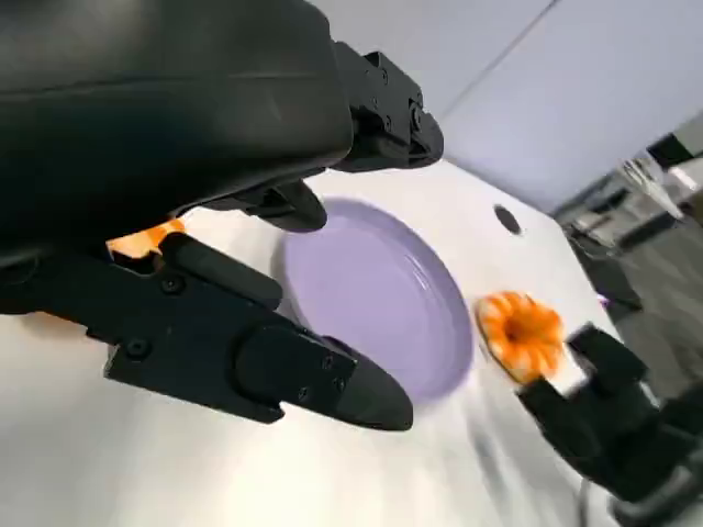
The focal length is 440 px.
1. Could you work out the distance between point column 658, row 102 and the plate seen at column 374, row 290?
0.614 m.
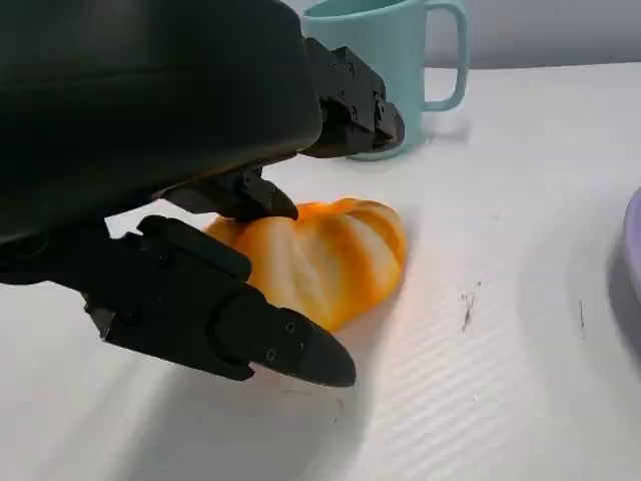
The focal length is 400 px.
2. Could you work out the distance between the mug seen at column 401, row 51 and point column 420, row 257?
0.124 m.
